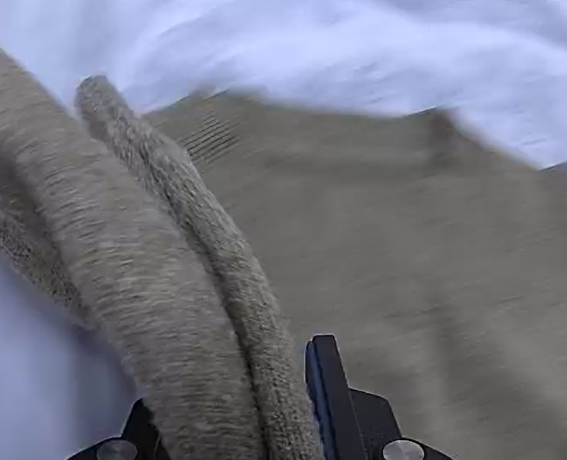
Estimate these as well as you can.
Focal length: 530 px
I want to know how far point (x=522, y=119) is from the camera. Answer in a sentence.
The depth at point (x=522, y=119) is 33.6 cm.
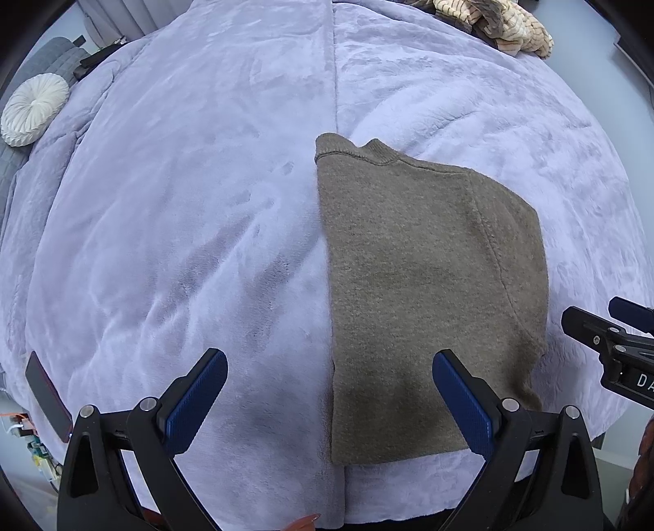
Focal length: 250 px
I want to know how far point (x=129, y=338) is from the camera. Answer in a sentence.
The depth at point (x=129, y=338) is 21.3 cm.
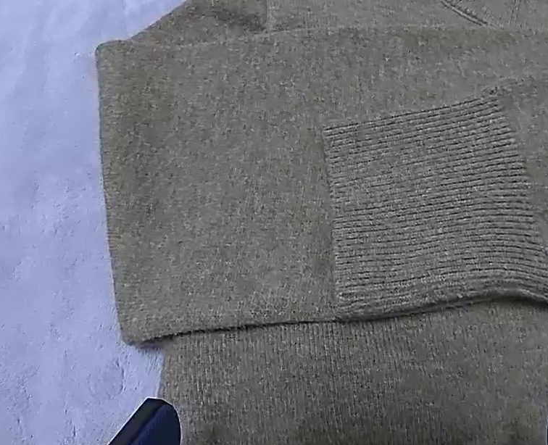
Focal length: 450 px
I want to know how far point (x=400, y=27) is from the camera. Answer in a sentence.
The depth at point (x=400, y=27) is 19.5 cm.
